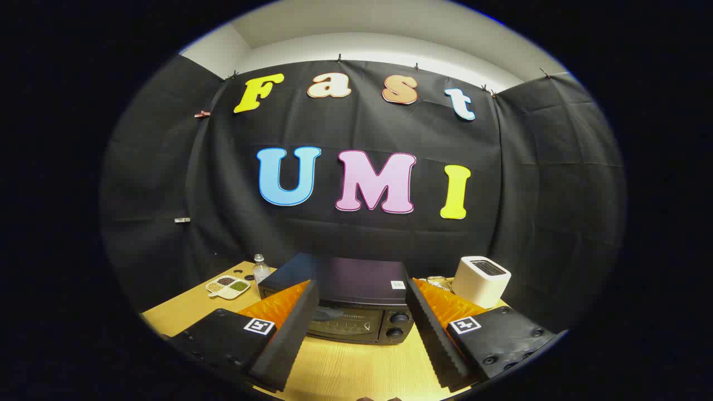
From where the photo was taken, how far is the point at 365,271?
0.421m

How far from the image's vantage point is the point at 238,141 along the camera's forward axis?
75.0 cm

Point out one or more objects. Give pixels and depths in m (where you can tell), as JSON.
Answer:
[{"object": "table", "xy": [340, 367]}, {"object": "divided dish", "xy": [228, 287], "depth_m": 0.465}, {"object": "white toaster", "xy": [482, 280], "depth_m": 0.423}, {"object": "small bottle", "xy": [260, 268], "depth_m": 0.453}, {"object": "toaster oven", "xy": [356, 303], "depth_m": 0.289}]

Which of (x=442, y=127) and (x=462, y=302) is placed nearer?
(x=462, y=302)

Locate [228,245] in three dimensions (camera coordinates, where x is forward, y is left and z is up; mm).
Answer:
(756, 708, -231)

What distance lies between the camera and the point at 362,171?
81.7 cm

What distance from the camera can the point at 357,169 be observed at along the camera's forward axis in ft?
2.675

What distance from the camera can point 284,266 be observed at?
408mm

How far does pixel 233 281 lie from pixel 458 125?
4.549 ft

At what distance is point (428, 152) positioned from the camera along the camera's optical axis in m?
0.830

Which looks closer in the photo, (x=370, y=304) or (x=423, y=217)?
(x=370, y=304)

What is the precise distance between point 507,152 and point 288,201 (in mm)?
1304

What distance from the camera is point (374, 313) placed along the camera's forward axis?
288 mm

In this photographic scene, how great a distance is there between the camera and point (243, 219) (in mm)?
755

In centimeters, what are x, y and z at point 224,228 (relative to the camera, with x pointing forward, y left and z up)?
(75.3, 72.3, -12.2)

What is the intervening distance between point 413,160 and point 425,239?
44.6 cm

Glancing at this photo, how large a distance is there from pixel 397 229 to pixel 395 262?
368 mm
